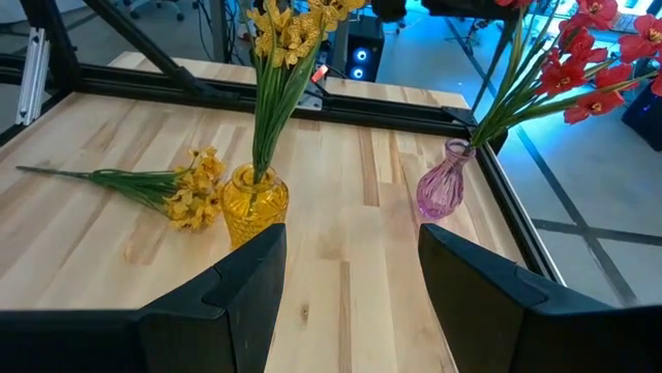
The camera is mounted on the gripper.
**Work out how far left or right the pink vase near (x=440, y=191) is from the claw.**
About 13.3 centimeters to the right.

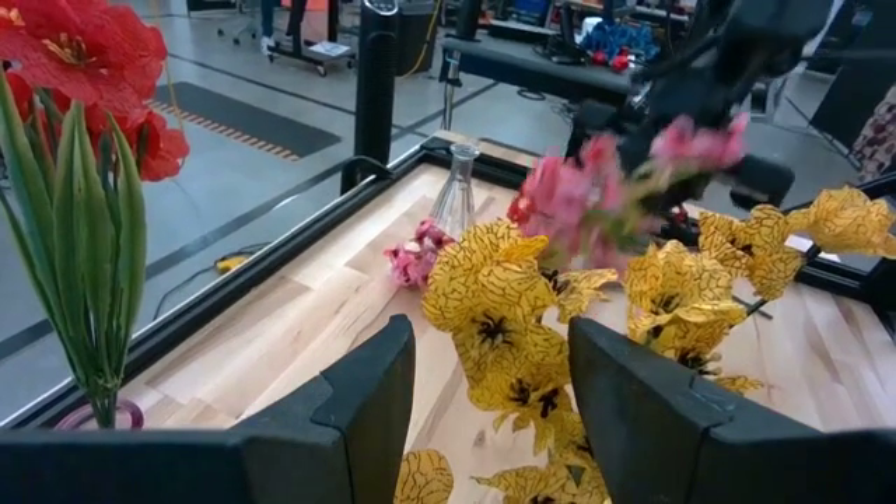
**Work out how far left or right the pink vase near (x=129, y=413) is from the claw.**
About 17.7 centimeters to the left.

